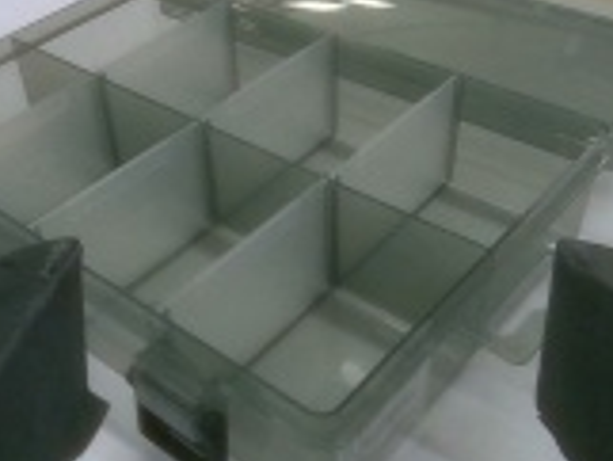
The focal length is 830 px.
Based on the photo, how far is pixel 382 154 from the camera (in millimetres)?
240

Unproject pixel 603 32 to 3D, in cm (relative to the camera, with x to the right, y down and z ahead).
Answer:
(12.0, -8.1, 34.8)

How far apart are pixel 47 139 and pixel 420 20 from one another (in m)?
0.179

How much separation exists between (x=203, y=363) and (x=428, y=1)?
25.4 cm

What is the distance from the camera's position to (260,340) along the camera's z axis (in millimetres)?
227

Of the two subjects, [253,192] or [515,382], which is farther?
[253,192]

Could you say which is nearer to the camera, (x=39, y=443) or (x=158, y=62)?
(x=39, y=443)

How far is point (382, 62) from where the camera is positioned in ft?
0.903

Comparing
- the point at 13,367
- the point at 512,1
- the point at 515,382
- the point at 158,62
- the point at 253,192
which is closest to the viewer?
the point at 13,367

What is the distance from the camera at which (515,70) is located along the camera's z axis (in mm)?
330

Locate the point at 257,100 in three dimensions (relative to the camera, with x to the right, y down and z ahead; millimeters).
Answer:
(-16, -41, 263)

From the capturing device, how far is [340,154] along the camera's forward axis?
0.979 feet

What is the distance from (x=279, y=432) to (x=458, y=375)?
0.208 feet

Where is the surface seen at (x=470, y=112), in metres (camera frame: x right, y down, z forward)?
(0.050, -0.037, 0.263)

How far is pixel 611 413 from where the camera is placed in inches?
3.41

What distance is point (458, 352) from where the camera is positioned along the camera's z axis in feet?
0.658

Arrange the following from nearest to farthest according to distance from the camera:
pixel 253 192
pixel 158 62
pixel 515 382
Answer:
1. pixel 515 382
2. pixel 253 192
3. pixel 158 62

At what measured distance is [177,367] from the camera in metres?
0.180

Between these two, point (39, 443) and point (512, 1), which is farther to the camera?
point (512, 1)

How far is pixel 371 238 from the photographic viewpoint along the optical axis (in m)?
0.222

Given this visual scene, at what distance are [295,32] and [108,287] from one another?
0.139 meters

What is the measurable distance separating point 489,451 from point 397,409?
0.035 meters
